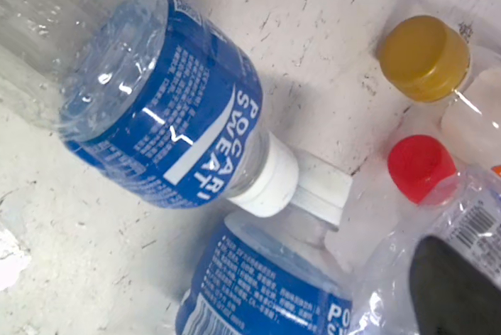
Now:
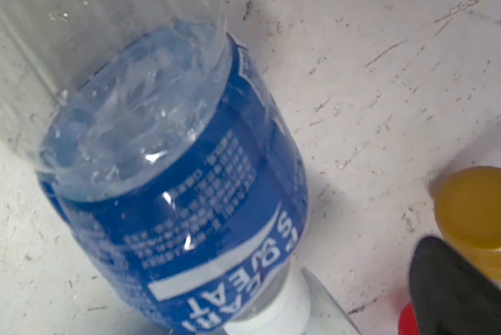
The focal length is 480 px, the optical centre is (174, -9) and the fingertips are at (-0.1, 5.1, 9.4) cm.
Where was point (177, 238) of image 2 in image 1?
[169, 131]
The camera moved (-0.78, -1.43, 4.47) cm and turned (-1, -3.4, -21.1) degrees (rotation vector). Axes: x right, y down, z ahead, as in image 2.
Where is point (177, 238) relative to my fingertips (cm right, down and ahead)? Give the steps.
Same point in image 1: (169, 131)
Lens distortion: small
With the camera's turn undone = (169, 131) rotated by (1, 3.4, 21.1) degrees = (149, 116)
Shift in y = 116 - 238 = -122 px
Pixels from centre = 116 - (-9) = 125 px
Depth = (focal length × move down - pixels from centre × move ahead) / shift = (480 × (-1.43) - 125 × 4.47) / (-122) = (-686.4 - 558.75) / (-122) = -1245.15 / (-122) = 10.2 cm
Right of the camera ≈ 0.1 cm
Down from the camera ≈ 4.9 cm
Offset = (right, down, depth) - fingertips = (0.1, 4.9, 10.2) - (-0.1, 5.1, 9.4) = (0.2, -0.2, 0.8) cm
Would closing now pinch that exact spot? maybe
